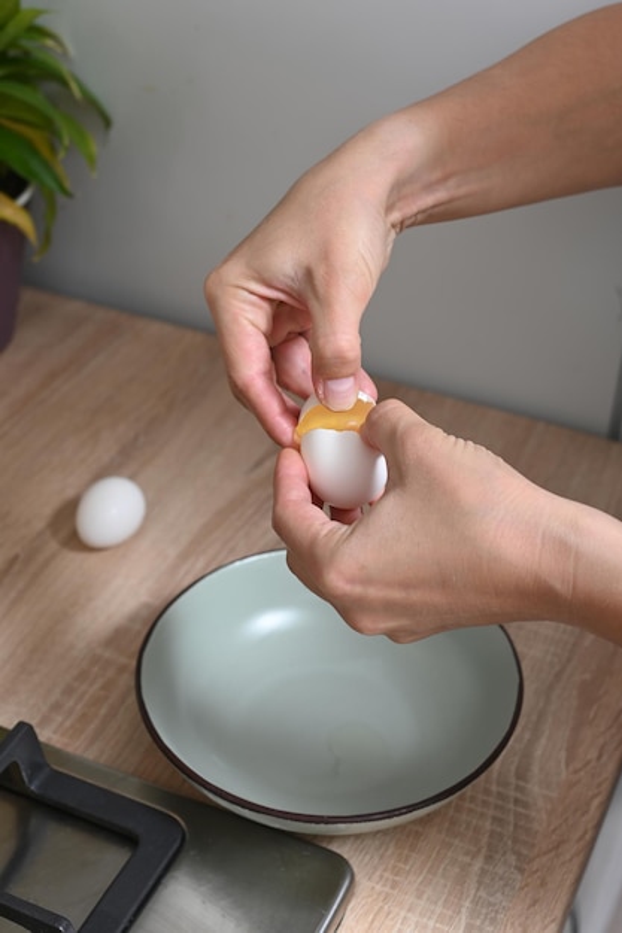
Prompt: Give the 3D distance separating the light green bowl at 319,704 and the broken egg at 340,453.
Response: 15.4 centimeters

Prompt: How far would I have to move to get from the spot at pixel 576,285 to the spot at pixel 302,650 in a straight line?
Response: 30.8 centimeters

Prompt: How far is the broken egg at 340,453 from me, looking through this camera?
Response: 92.7 centimeters

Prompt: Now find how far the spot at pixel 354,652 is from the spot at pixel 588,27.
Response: 36.4 centimeters

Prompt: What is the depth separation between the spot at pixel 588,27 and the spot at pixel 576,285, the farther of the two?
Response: 16.5 centimeters

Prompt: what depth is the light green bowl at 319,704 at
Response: 100.1 centimeters

